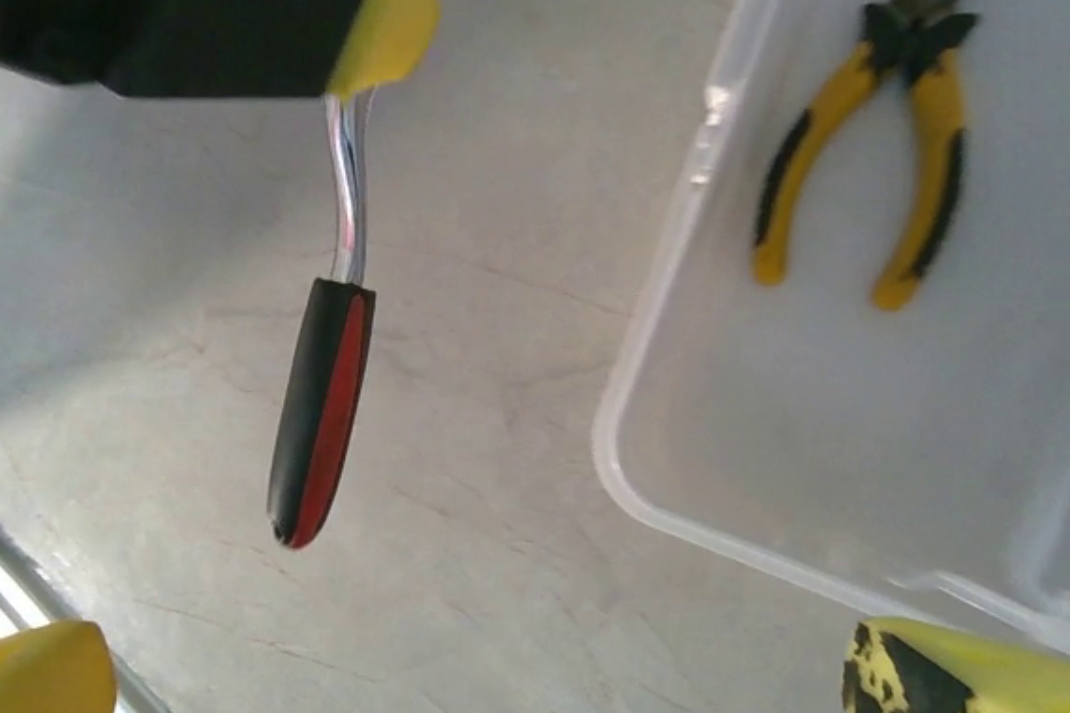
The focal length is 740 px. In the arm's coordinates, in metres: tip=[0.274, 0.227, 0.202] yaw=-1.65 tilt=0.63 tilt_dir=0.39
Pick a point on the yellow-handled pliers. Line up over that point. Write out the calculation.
Yellow-handled pliers: pixel (913, 36)
Where the gripper would land: (639, 521)
Gap right in the image: about 0.095 m
Gap up in the image: about 0.157 m
Image right, in the arm's axes = (cos(yaw), sin(yaw)) = (cos(-1.65), sin(-1.65)) = (-0.079, -0.997)
Image up, in the arm's axes = (-sin(yaw), cos(yaw)) = (0.997, -0.079)
Move = gap right * image right + gap up * image up = 0.095 * (-0.079, -0.997) + 0.157 * (0.997, -0.079) = (0.149, -0.107) m
Target = tip + move = (0.274, 0.227) + (0.149, -0.107) = (0.423, 0.120) m
Distance to move = sqrt(0.149^2 + (-0.107)^2) = 0.183 m
Lined up to begin with (within 0.02 m)? 0.183 >= 0.02, so no
